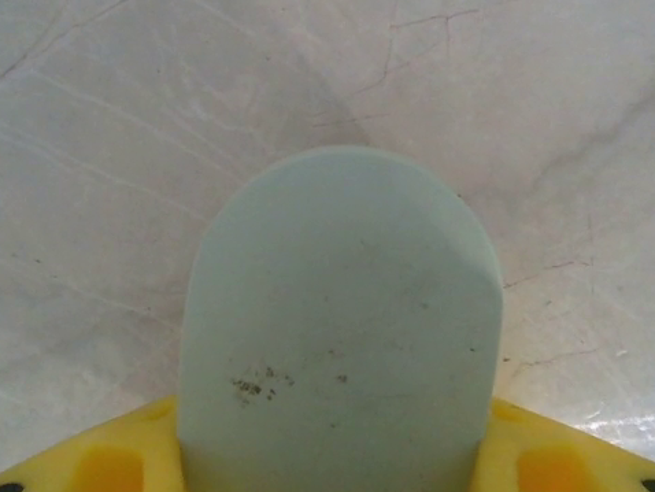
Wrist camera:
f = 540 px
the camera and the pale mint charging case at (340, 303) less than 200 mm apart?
Yes
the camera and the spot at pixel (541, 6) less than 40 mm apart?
No
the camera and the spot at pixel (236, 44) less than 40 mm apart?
No
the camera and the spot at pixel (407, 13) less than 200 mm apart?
Yes
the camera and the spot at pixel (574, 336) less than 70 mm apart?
No
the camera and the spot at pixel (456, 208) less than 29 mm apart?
No
